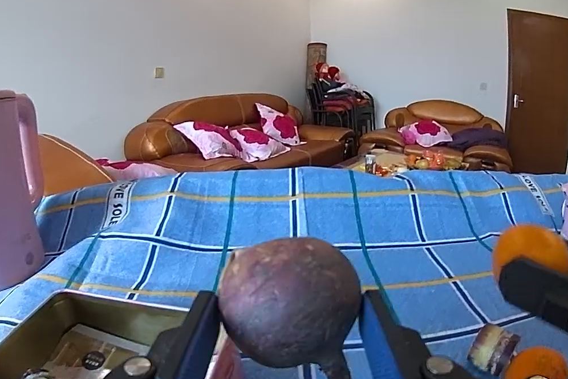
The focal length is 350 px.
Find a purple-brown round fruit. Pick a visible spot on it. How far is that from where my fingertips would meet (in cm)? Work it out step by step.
Where the fingertips would meet: pixel (287, 301), depth ≈ 13.1 cm
Purple-brown round fruit: pixel (291, 294), depth ≈ 10.0 cm
Forward = object depth - fingertip depth = 10.0 - 13.1 = -3.1 cm
Right of the fingertips ≈ 0.1 cm
Down from the fingertips ≈ -1.0 cm
Straight-line distance = √(forward² + right² + down²) = √((-3.1)² + 0.1² + (-1.0)²) = 3.3 cm
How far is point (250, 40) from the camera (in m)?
3.366
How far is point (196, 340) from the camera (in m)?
0.089
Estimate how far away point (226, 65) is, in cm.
316.2
